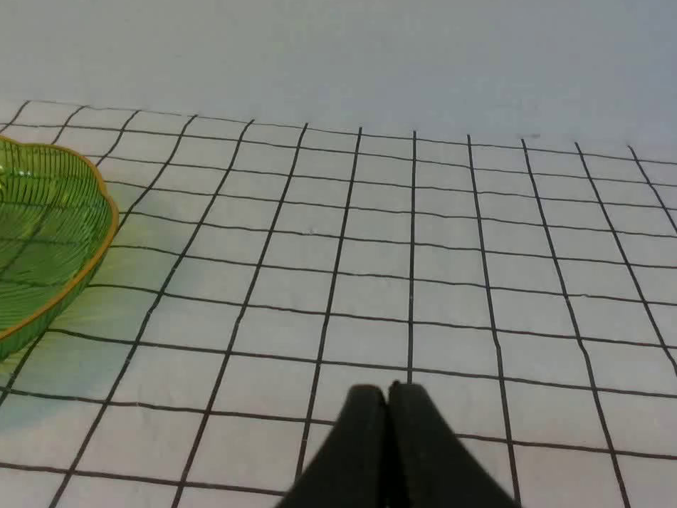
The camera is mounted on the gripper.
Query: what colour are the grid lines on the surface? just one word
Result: black
Query: Pixel x=3, y=418 and pixel x=237, y=321: which is further from the camera?
Result: pixel x=237, y=321
Query: How far into the scene is pixel x=49, y=182, counting from the camera (m)?
Result: 0.446
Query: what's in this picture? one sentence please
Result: a white surface with a black grid on it, with part of a green basket with an orange-brown rim at the left edge and dark gripper fingers at the bottom.
Query: Straight-line distance, pixel x=3, y=418 to the point at pixel x=104, y=232 (m)?
Result: 0.113
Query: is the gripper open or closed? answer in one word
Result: closed
Query: For pixel x=249, y=149 and the point at pixel x=104, y=232, whose distance to the camera is larger?
Result: pixel x=249, y=149
